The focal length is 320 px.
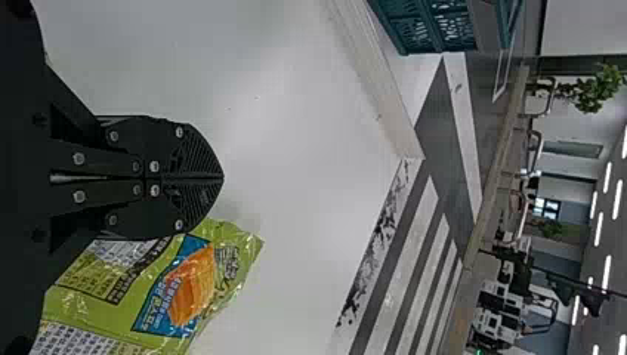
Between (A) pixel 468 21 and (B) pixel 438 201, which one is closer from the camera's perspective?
(A) pixel 468 21

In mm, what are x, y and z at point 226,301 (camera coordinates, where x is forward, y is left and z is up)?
(269, 77, -105)

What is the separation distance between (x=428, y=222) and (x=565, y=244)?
11.76 meters

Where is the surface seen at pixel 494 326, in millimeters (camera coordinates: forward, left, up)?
(7513, -4154, -3544)

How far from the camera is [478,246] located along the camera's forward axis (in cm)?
584.5

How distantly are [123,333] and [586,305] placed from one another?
6.64m

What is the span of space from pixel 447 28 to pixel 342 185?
0.27 meters

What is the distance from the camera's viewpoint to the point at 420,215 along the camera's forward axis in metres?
3.25

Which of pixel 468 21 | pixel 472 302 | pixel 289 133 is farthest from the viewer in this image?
pixel 472 302

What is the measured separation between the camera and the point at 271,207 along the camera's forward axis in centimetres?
35.7

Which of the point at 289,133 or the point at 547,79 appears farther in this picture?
the point at 547,79

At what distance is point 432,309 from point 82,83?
4978 millimetres

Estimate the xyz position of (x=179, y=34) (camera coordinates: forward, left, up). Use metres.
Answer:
(0.241, 0.105, 0.107)

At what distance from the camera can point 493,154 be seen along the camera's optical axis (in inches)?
245.39

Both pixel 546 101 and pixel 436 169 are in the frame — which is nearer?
pixel 436 169

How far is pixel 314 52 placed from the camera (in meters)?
0.37

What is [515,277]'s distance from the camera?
8164 millimetres

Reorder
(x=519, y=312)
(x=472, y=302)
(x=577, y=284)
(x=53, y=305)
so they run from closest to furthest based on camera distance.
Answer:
(x=53, y=305) → (x=577, y=284) → (x=472, y=302) → (x=519, y=312)

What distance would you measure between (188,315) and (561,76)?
38.004ft

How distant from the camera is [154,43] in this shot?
0.23 m

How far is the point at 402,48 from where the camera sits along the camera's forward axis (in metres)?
0.52

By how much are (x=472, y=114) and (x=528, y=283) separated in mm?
6214

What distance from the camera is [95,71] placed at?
0.664ft
